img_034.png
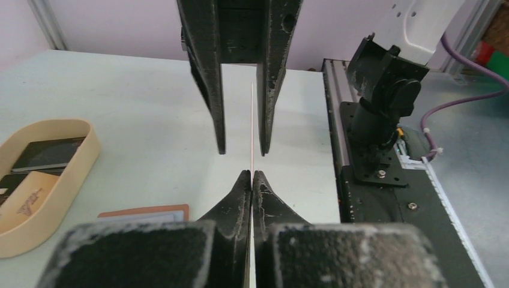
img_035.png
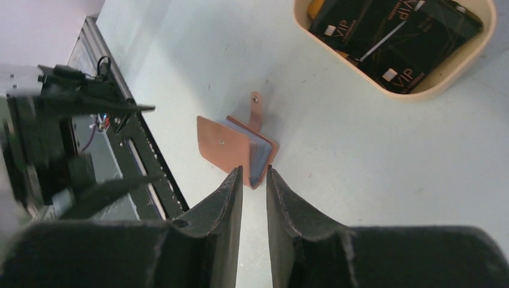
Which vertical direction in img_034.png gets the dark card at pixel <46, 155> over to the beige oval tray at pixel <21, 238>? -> Down.
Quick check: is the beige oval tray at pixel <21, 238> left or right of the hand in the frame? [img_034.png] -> Left.
